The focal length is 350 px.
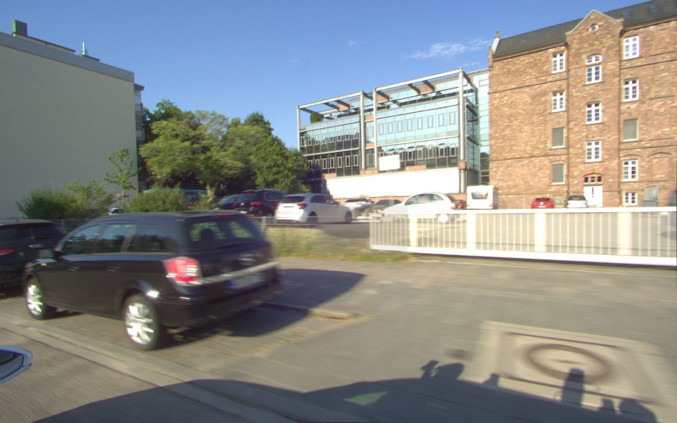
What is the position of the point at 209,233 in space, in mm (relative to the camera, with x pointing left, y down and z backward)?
(1775, 209, -4763)

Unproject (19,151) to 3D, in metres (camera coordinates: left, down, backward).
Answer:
(27.33, -5.47, -29.60)

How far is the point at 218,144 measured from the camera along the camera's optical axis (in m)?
12.1

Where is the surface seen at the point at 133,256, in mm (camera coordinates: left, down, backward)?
(2352, 427, -3967)

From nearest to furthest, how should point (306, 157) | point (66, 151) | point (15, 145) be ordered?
point (15, 145)
point (66, 151)
point (306, 157)

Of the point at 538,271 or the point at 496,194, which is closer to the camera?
the point at 538,271

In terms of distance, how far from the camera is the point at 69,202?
2128 centimetres

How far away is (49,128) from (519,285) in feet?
131

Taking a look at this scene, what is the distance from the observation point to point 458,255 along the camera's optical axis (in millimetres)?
7968

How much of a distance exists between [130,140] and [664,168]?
5378 centimetres

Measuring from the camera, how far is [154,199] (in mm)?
15441

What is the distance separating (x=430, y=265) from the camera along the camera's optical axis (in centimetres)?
761

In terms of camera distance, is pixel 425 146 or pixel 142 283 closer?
pixel 142 283

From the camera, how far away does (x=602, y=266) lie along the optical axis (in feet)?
22.6

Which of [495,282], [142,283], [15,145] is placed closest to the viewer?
[142,283]

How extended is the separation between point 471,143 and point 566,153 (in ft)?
39.2

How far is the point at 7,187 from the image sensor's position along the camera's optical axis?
1139 inches

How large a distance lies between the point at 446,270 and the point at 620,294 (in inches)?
108

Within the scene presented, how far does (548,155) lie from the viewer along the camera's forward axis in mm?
37858

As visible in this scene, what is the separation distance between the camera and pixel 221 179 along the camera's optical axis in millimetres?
13336

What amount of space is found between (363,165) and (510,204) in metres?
20.1

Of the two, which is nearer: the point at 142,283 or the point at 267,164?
the point at 142,283

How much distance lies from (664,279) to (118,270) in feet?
26.9
